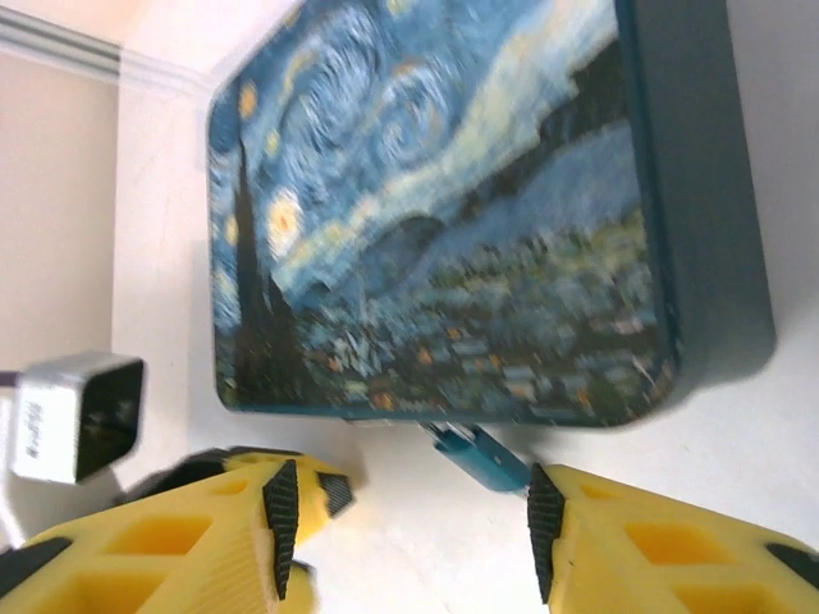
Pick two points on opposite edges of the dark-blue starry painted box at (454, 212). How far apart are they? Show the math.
Actual size ≈ 18.7 cm
Edge pixels: (210, 212), (755, 212)
Size in pixels = 755 − 210 = 545 px
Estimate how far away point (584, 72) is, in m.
0.090
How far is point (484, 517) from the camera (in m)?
0.192
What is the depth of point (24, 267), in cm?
63.3
